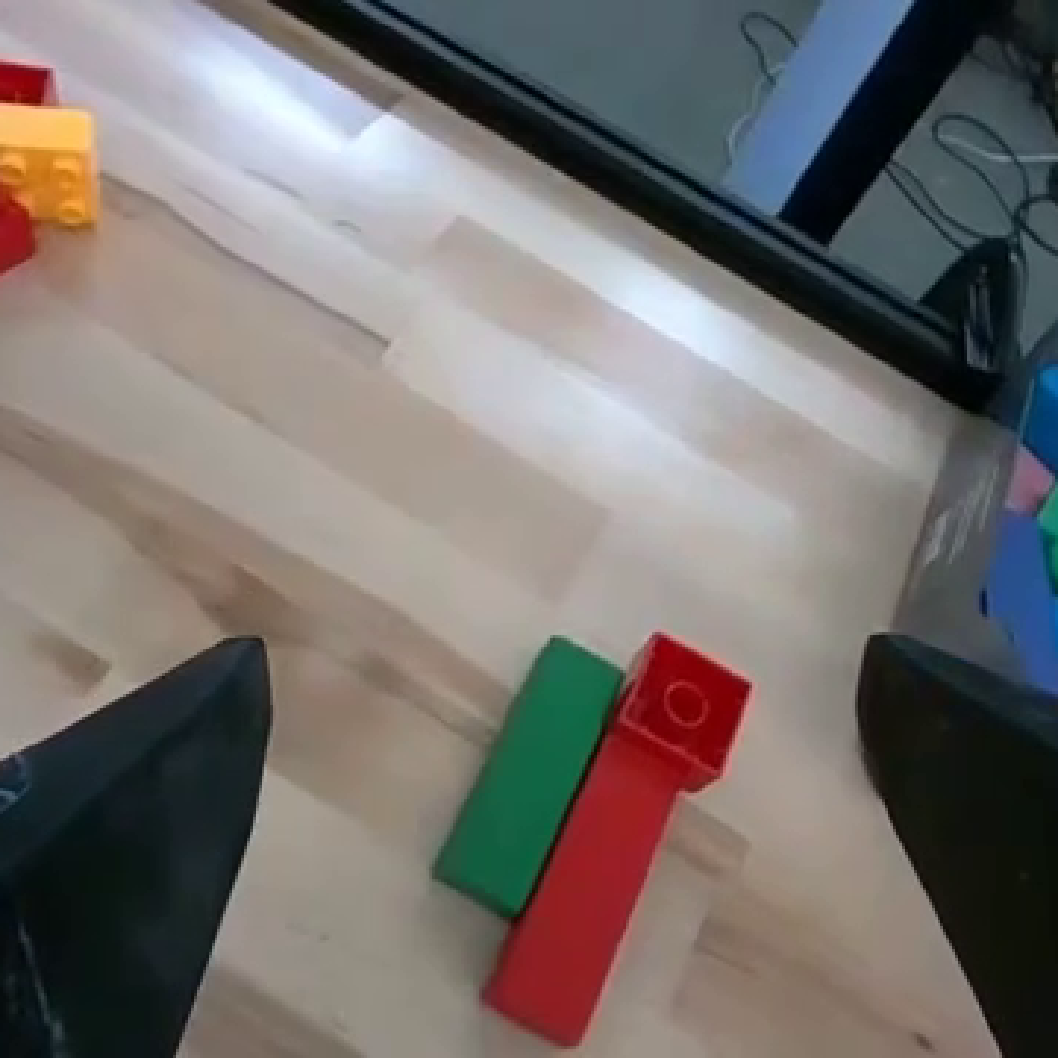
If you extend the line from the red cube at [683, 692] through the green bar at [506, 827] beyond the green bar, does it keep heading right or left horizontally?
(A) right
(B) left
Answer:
(B) left
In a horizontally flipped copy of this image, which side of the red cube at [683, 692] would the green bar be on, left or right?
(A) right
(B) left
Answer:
(A) right
